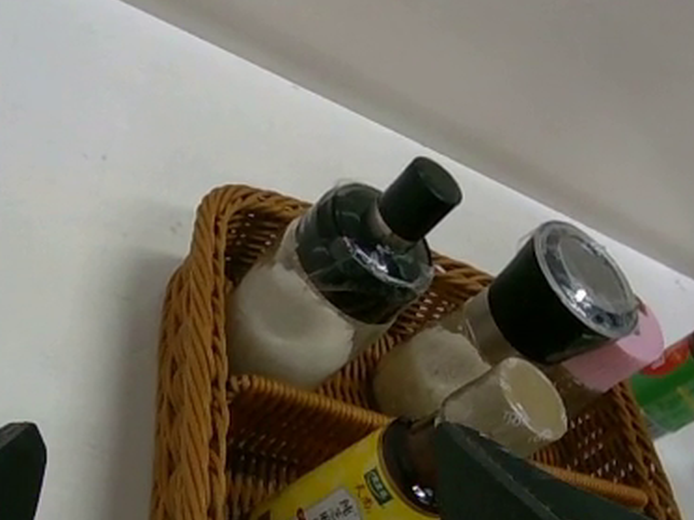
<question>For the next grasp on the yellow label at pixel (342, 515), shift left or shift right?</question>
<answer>Right</answer>
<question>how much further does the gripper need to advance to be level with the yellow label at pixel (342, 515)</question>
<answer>Roughly 4.0 cm</answer>
